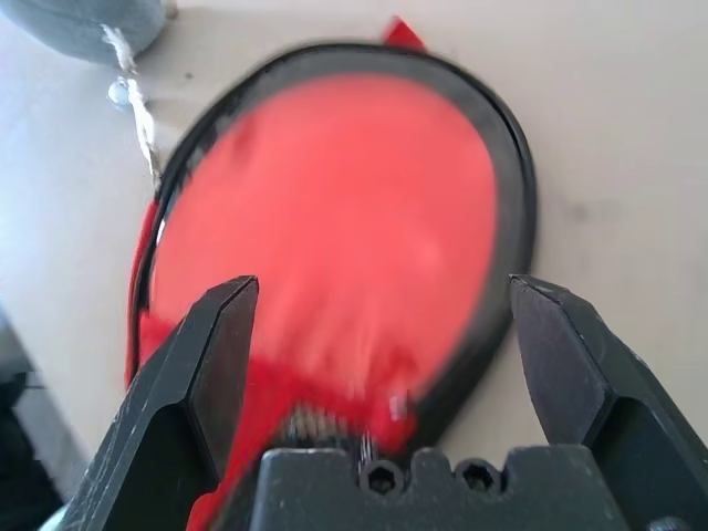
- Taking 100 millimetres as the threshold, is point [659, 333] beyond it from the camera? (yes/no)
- Yes
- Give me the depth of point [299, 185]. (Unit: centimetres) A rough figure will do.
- 20 centimetres
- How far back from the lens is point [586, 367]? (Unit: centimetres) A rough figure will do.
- 8 centimetres
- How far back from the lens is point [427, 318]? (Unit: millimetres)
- 162 millimetres
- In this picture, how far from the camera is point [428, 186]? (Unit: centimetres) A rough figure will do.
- 18 centimetres
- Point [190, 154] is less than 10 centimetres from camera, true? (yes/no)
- No
